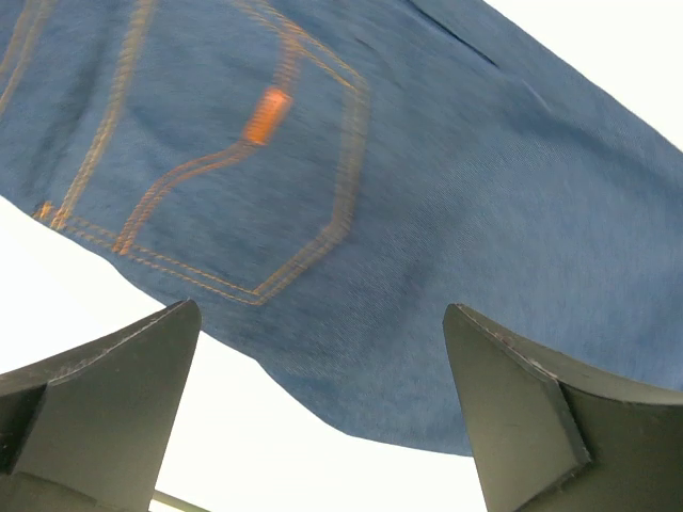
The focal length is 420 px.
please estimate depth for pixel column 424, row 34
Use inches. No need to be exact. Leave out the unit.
9
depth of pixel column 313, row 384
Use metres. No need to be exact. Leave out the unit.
0.28
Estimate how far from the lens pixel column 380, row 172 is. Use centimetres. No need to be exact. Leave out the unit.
24
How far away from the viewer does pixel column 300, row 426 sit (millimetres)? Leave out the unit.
289
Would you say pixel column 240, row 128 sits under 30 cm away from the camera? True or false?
True
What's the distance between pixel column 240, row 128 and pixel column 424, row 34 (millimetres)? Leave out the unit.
113
